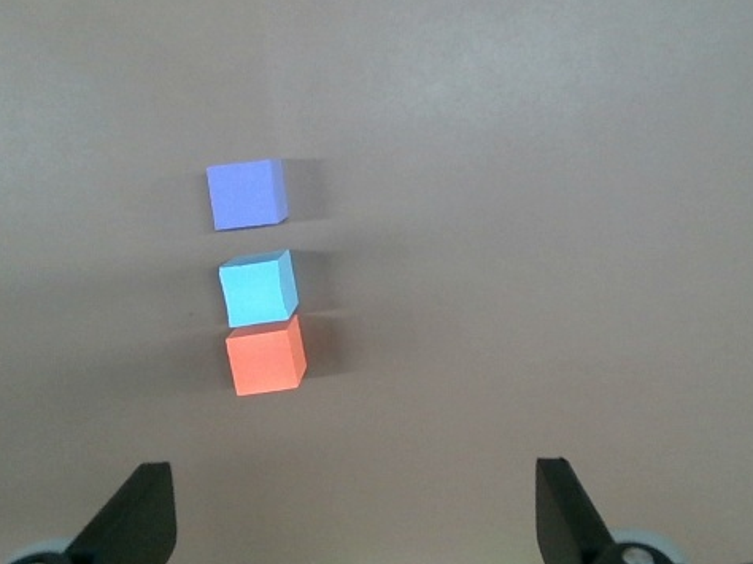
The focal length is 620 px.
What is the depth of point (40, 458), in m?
0.689
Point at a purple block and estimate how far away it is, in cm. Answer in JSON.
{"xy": [245, 196], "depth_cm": 57.3}
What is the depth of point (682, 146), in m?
0.620
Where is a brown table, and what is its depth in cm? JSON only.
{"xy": [645, 102], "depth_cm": 61.3}
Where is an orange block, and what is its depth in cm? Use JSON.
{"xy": [266, 358], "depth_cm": 60.5}
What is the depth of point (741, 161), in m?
0.621
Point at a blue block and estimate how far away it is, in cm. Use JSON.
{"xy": [259, 286], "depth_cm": 58.8}
